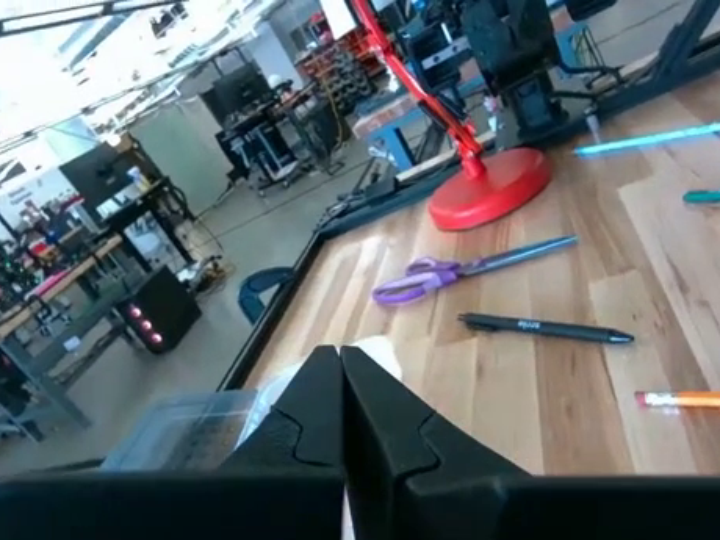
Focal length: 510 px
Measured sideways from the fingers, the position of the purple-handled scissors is 13 cm to the right.
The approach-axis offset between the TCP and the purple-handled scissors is 40 cm.
